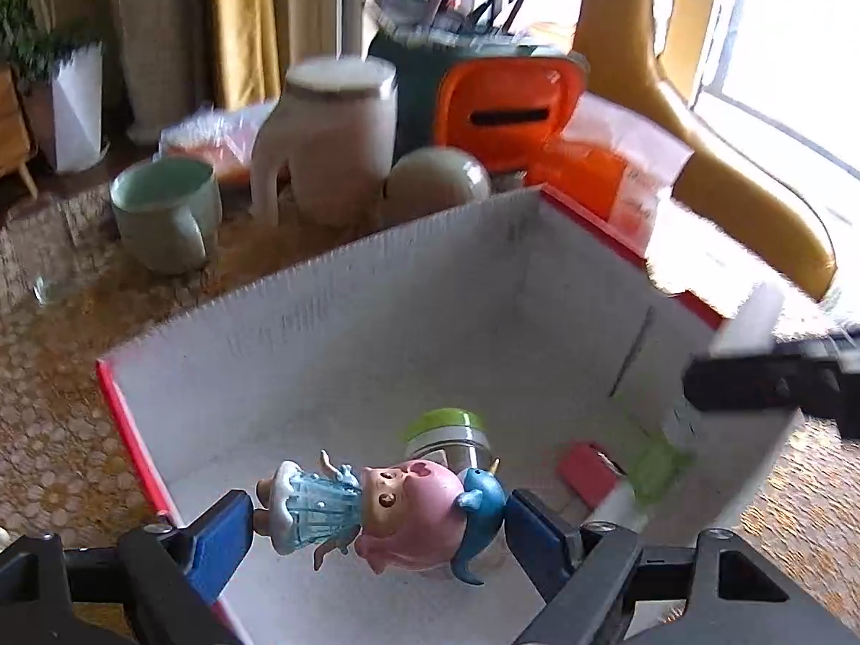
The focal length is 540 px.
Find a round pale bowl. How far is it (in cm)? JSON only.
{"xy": [436, 182], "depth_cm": 38.4}
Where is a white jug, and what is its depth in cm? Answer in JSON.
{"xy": [339, 139], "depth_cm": 38.5}
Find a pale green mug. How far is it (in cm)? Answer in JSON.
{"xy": [165, 214], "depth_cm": 35.5}
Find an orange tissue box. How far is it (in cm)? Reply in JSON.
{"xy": [505, 113], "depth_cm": 45.7}
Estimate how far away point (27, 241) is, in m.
0.350
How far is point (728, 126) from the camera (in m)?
1.922
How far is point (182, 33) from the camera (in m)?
1.367
